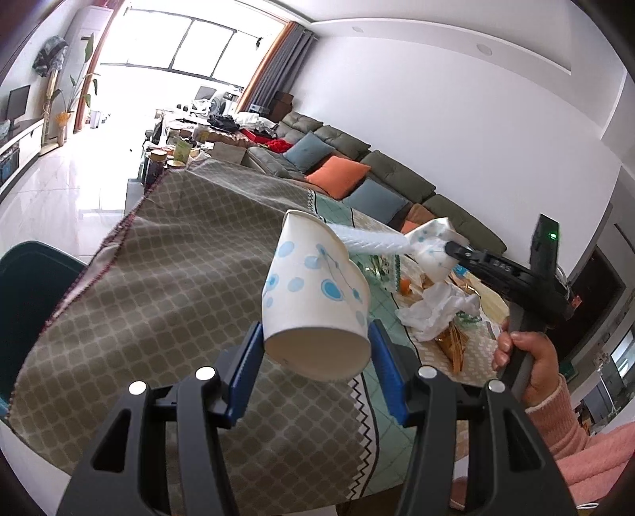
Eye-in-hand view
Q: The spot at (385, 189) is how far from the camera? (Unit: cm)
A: 163.4 cm
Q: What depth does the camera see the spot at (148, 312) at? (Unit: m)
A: 0.106 m
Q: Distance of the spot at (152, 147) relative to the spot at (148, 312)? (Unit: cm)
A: 131.3 cm
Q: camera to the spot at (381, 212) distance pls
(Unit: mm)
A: 1580 mm
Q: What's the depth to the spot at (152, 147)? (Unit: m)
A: 0.954 m
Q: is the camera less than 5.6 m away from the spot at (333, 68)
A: Yes
